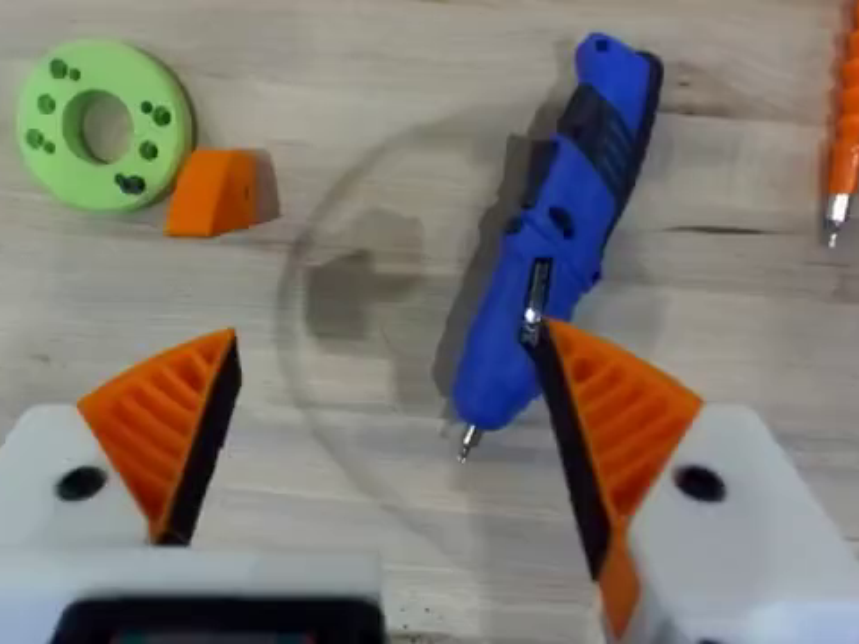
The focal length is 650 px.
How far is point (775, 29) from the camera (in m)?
0.340
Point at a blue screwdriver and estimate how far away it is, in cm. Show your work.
Location: (584, 161)
Opposite edges: (485, 429), (627, 47)
Span in pixels = sqrt((627 - 485)**2 + (429 - 47)**2) = 408 px
Actual span ~ 20.1 cm
Distance = focal length * actual span / span in pixels = 650 * 20.1 / 408 = 32.0 cm
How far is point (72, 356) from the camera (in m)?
0.387
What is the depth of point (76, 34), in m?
0.354
